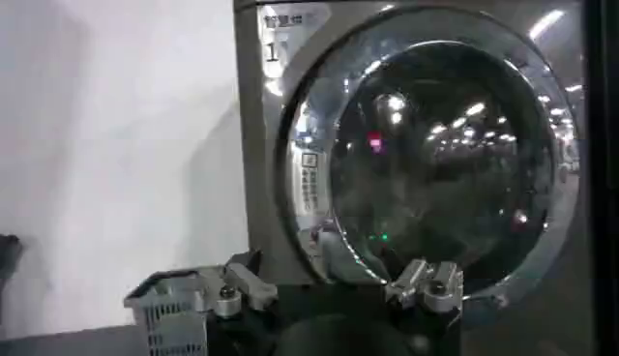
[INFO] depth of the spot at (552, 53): 21.2 inches
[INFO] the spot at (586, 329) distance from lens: 19.8 inches
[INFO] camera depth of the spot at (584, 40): 21.1 inches
